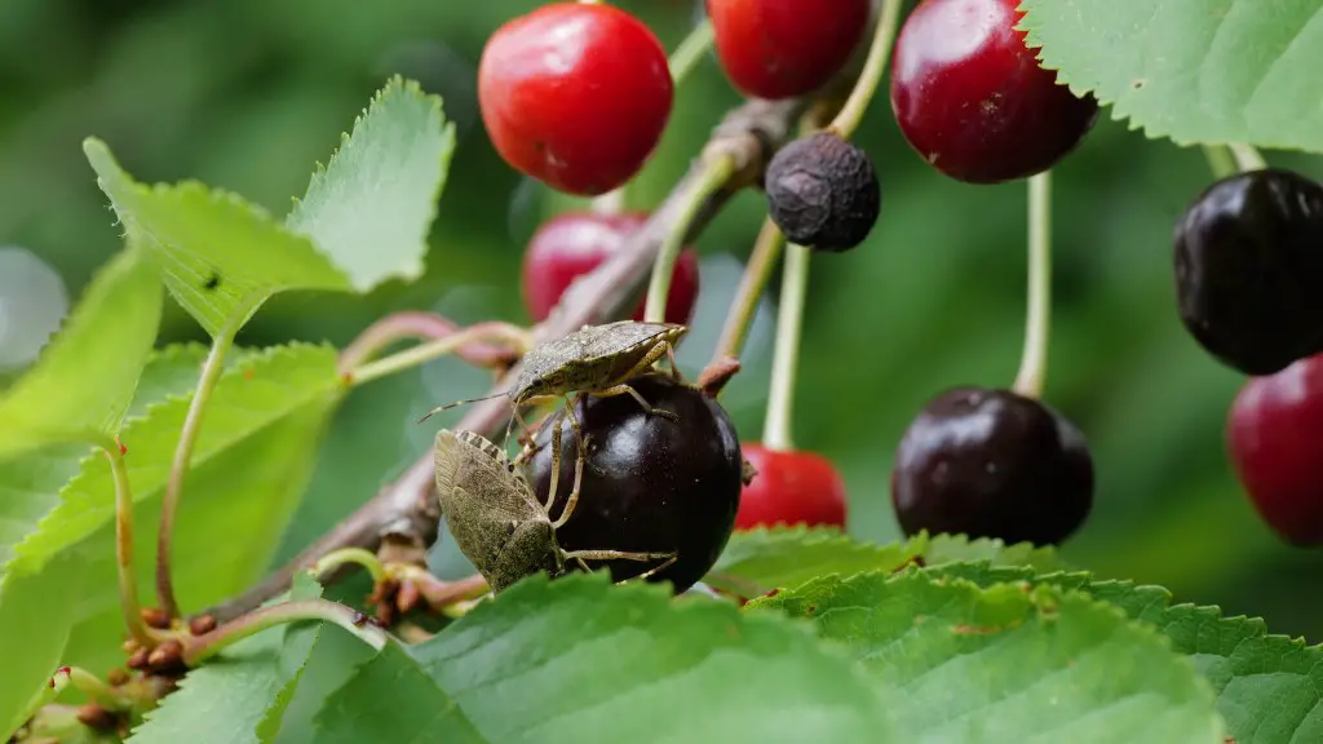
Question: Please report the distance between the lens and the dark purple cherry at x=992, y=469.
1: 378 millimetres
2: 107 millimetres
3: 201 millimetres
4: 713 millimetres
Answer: 3

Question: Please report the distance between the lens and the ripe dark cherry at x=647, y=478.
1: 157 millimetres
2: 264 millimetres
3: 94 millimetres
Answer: 1

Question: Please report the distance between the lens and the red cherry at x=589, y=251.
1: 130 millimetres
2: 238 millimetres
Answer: 2

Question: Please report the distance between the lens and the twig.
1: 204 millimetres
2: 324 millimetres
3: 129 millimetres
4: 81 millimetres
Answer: 1

